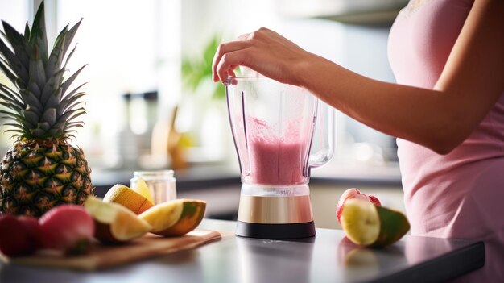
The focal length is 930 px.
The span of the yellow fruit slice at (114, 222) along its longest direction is 0.12 m.
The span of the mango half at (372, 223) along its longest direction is 0.12 m.
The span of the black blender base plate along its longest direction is 0.16 m.
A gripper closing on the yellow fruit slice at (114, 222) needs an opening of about 0.07 m.
